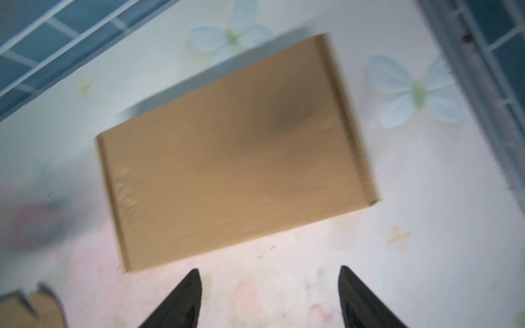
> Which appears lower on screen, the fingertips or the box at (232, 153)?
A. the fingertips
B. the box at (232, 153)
A
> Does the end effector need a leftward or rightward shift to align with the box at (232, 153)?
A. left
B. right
A
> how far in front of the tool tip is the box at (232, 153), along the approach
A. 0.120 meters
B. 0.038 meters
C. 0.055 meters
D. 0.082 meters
A
